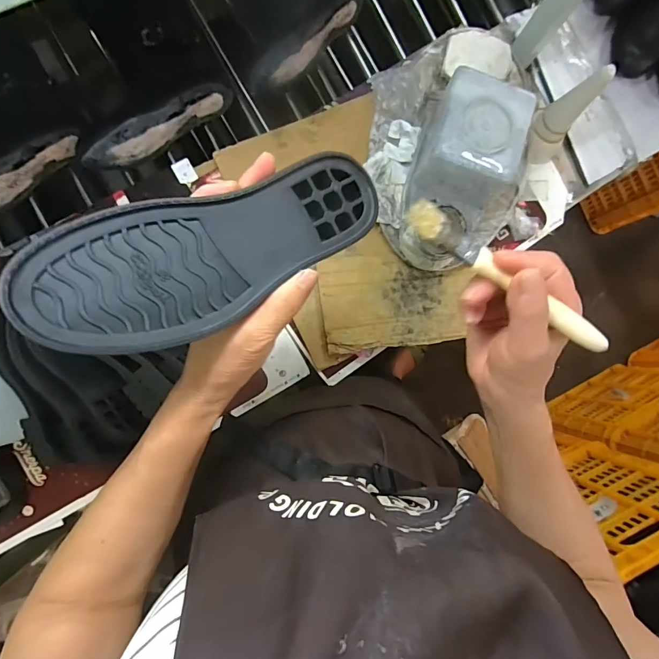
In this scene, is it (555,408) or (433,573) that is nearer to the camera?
(433,573)

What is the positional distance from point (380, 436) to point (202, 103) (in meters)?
0.503

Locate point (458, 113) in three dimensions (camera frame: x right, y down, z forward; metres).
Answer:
(0.140, -0.234, 0.433)

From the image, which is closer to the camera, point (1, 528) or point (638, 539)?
point (1, 528)

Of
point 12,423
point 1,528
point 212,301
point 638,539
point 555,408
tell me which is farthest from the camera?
point 555,408

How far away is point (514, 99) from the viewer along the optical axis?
440 millimetres

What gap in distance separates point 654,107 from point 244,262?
0.729m

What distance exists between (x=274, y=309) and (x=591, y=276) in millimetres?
1561

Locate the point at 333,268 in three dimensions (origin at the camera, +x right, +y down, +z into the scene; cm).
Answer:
(0.6, -8.1, 54.0)

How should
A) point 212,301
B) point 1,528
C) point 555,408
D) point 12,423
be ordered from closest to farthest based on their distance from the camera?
point 212,301, point 12,423, point 1,528, point 555,408

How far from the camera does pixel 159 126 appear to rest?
0.544 metres

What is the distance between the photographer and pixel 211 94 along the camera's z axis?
0.551 meters

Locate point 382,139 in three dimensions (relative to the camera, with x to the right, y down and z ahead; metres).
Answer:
(0.073, -0.257, 0.547)

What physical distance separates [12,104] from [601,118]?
32.72 inches

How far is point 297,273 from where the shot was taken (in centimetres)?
26.4

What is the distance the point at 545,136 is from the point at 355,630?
24.54 inches

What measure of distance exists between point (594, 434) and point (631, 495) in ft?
1.030

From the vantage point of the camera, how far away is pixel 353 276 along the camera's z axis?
0.543 meters

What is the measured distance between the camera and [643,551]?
0.598m

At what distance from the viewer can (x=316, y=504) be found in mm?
245

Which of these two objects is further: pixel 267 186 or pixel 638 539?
pixel 638 539

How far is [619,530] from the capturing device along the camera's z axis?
679 mm

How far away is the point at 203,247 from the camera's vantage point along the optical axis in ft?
0.827
